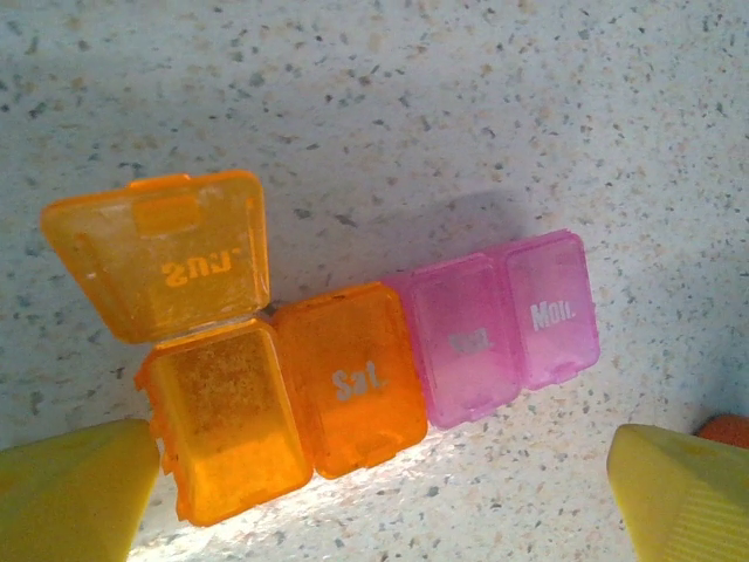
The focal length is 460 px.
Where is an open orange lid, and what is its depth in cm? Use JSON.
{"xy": [164, 253], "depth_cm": 7.5}
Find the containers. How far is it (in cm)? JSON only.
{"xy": [351, 375], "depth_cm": 10.3}
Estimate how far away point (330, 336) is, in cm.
10.1
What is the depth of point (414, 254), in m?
0.132
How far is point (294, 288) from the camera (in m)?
0.120
